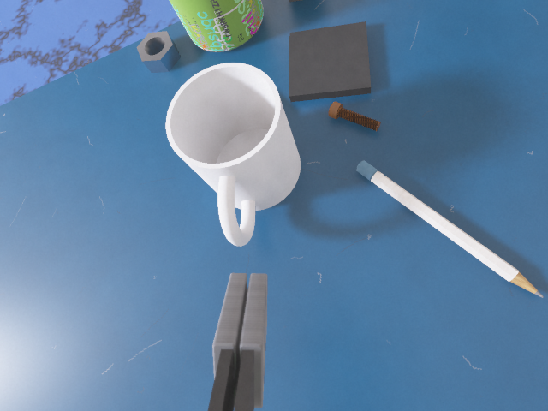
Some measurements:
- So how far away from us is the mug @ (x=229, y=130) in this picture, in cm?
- That's 29.5 centimetres.
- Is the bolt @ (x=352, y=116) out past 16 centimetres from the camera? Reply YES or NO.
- YES
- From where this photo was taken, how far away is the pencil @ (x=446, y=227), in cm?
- 24.4 centimetres from the camera.
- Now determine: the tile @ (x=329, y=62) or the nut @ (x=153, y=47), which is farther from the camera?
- It's the nut.
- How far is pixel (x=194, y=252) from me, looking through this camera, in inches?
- Around 11.2 inches.
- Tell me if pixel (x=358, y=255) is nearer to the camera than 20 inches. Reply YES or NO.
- YES
